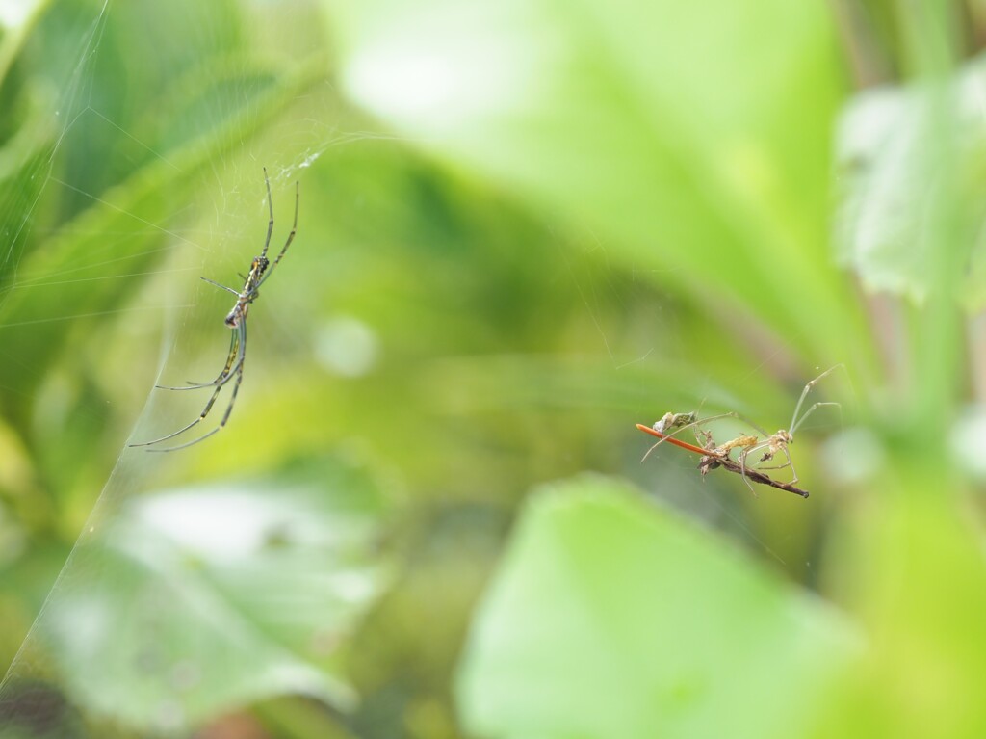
Determine the length of the long-legged spider near (237,336).
Answer:
2.2in
Roughly how far is the large green leaf near (215,598) from the long-legged spider near (237,336) in the actual scene?
Answer:
2.4in
